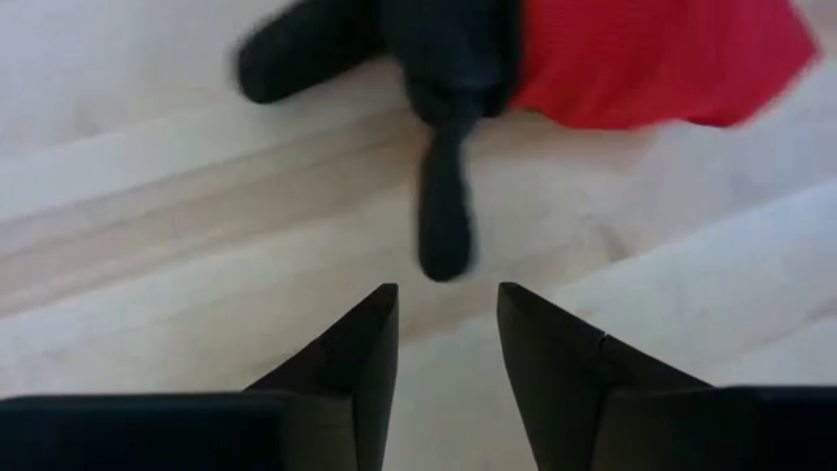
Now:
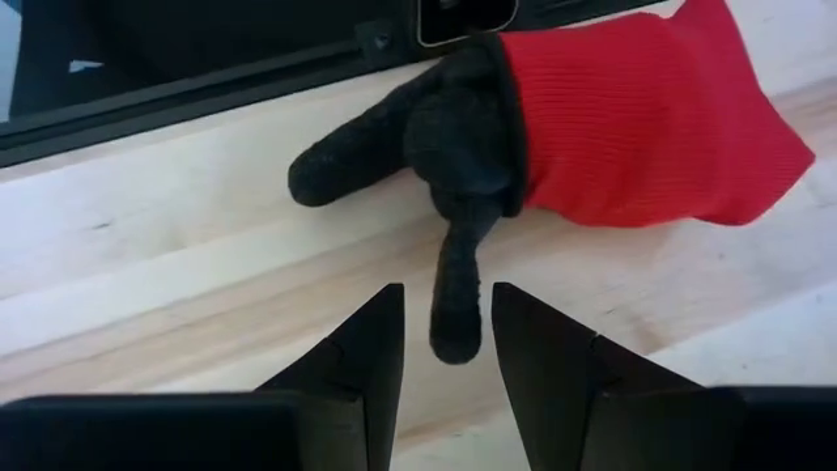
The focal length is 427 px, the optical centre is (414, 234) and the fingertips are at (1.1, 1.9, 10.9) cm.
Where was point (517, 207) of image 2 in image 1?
[500, 106]
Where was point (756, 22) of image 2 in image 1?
out of view
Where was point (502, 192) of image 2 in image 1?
[490, 89]
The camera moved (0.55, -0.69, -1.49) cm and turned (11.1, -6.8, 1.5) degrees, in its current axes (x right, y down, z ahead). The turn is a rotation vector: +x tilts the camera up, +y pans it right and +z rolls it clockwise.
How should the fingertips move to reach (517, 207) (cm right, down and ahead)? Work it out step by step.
Match in image 1: (500, 106)
Lens distortion: small
Corrected for the turn = (500, 106) rotated by (-11.1, 6.8, -1.5) degrees = (548, 187)
Shift in x = 548 − 517 = 31 px
Pixels from centre = 548 − 414 = 134 px
Depth = (focal length × move right − pixels from centre × move ahead) / shift = (427 × 0.55 − 134 × (-1.49)) / 31 = (234.85 − (-199.66)) / 31 = 434.51 / 31 = 14.0 cm
Right of the camera = (x − centre x) × depth / focal length = (517 − 414) × 14.0 / 427 = 3.4 cm
Down from the camera = (y − centre y) × depth / focal length = (207 − 234) × 14.0 / 427 = -0.9 cm
Offset = (right, down, depth) − fingertips = (3.4, -0.9, 14.0) − (1.1, 1.9, 10.9) = (2.3, -2.8, 3.1) cm
Between the fingers? no
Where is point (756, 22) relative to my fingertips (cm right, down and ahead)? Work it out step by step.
Match in image 1: out of view, so can't triangulate
Depth by eye ≈ 20.2 cm
Right of the camera ≈ 16.4 cm
Down from the camera ≈ -10.2 cm
Offset = (right, down, depth) − fingertips = (16.4, -10.2, 20.2) − (1.1, 1.9, 10.9) = (15.3, -12.1, 9.3) cm
Between the fingers? no
